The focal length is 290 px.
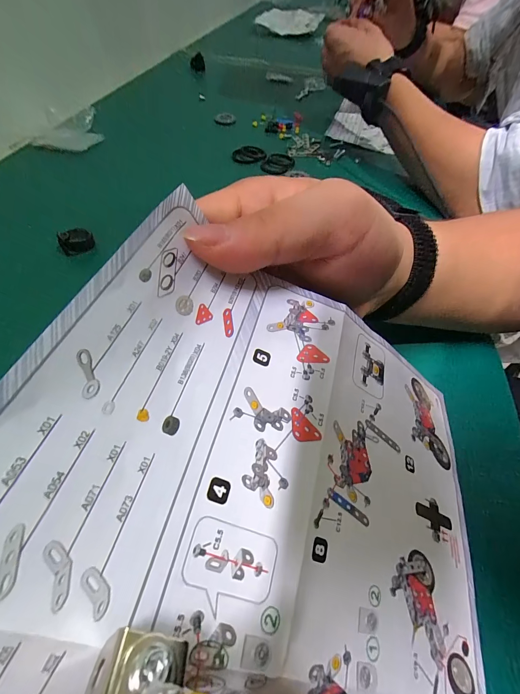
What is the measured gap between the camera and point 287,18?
0.828 metres

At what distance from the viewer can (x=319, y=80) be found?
1.932 ft

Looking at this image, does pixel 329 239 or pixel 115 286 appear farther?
pixel 329 239

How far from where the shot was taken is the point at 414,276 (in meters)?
0.170

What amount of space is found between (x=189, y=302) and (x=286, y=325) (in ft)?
0.124

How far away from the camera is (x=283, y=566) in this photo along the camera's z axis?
3.09 inches

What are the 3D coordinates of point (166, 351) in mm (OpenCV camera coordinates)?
(-29, 1, 90)

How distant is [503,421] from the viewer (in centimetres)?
23.6

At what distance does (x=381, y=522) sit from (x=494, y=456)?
0.196 m

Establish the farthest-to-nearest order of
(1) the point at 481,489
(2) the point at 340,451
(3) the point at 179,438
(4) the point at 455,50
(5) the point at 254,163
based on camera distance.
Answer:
(4) the point at 455,50 > (5) the point at 254,163 > (1) the point at 481,489 > (2) the point at 340,451 > (3) the point at 179,438

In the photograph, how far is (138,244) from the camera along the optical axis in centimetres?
9.1

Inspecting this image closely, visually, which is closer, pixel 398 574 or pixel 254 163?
pixel 398 574

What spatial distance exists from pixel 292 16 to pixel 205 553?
1.256 metres

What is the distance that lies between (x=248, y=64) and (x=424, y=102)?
44.6cm

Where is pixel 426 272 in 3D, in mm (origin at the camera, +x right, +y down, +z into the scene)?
(96, -43, 171)

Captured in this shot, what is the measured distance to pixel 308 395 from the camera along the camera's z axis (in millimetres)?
103

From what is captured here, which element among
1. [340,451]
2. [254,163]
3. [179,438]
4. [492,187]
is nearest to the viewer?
[179,438]

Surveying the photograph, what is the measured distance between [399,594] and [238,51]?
1.203m

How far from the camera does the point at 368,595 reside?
89 mm

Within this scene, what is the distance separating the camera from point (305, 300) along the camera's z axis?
0.406ft

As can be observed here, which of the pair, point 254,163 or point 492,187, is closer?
point 492,187

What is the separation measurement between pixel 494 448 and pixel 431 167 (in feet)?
0.986

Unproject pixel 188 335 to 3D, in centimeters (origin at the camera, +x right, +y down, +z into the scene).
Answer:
(-2.4, -0.4, 9.7)
